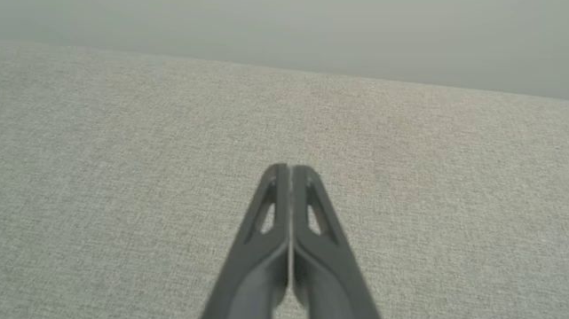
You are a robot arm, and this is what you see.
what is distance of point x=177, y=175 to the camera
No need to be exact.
0.31 m
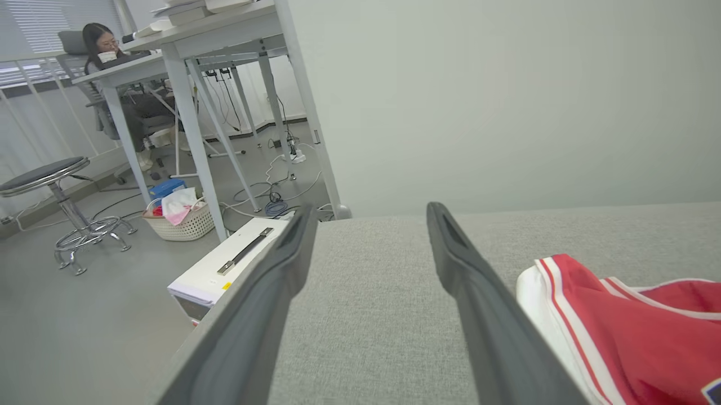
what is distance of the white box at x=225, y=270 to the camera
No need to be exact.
0.71 m
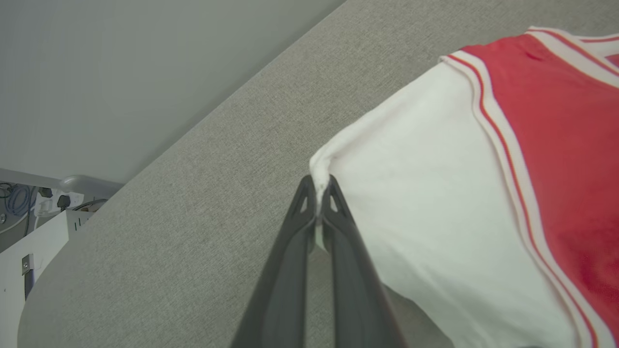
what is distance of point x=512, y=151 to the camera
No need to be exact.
0.13 m
